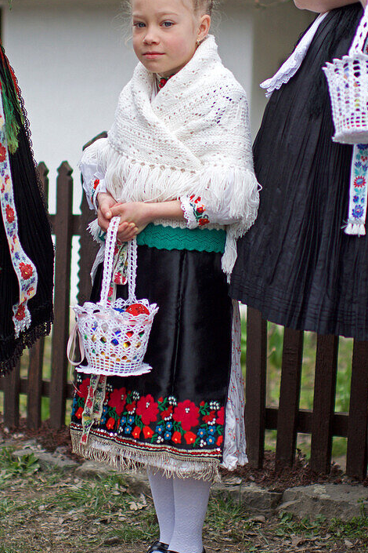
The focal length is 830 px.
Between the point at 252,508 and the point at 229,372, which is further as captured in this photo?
the point at 252,508

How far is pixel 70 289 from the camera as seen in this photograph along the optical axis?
3883mm

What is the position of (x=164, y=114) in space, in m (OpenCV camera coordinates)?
(-0.05, -0.44, 2.22)

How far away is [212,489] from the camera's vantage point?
3.14 metres

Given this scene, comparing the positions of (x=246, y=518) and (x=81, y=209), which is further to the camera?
(x=81, y=209)

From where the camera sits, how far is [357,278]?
6.28 ft

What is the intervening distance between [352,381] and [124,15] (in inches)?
62.8

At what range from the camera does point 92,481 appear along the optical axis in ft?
10.9

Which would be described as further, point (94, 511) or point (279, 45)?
point (279, 45)

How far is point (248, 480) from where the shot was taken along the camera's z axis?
10.7ft

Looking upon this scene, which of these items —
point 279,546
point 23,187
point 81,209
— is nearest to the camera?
point 23,187

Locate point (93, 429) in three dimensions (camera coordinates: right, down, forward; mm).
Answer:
(-247, 416, 2273)

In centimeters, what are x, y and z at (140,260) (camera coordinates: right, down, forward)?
(-12, -4, 225)

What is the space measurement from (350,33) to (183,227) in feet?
2.11

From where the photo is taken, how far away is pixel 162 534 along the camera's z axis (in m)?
2.39

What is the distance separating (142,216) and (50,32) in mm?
4543

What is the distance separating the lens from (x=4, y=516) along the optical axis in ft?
9.67

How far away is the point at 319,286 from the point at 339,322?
0.31ft

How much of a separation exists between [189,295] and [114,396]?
35 centimetres

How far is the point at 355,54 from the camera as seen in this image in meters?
1.79

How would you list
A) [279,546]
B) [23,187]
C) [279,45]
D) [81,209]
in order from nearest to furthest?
[23,187], [279,546], [81,209], [279,45]

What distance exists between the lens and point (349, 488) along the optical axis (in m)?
3.06

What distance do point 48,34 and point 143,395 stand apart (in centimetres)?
469
